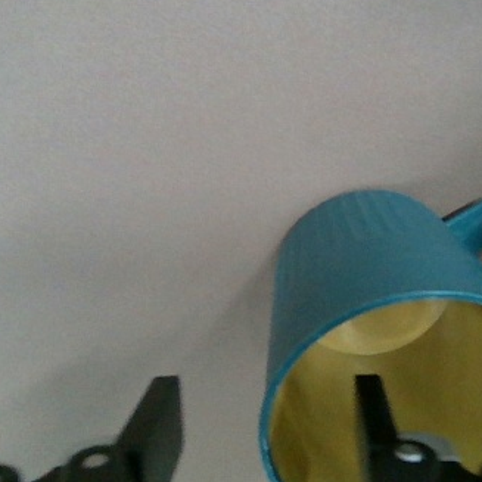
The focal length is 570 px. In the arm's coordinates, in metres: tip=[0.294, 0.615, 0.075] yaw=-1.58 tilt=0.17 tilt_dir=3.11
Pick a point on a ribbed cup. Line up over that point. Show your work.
Ribbed cup: at (398, 280)
Spot straight below the gripper: (268, 400)
Error right in the image ≈ 0.036 m
Error up in the image ≈ 0.038 m
Image right, in the arm's axes = (cos(yaw), sin(yaw)) = (cos(-1.58), sin(-1.58)) = (-0.009, -1.000)
Image up, in the arm's axes = (-sin(yaw), cos(yaw)) = (1.000, -0.009)
Move = error right × image right + error up × image up = 0.036 × (-0.009, -1.000) + 0.038 × (1.000, -0.009) = (0.038, -0.036) m
New position = tip + move = (0.294, 0.615) + (0.038, -0.036) = (0.332, 0.579) m
Length of the move = √(0.038² + (-0.036)²) = 0.052 m
Lined up already (within 0.02 m)? 0.052 ≥ 0.02, so no
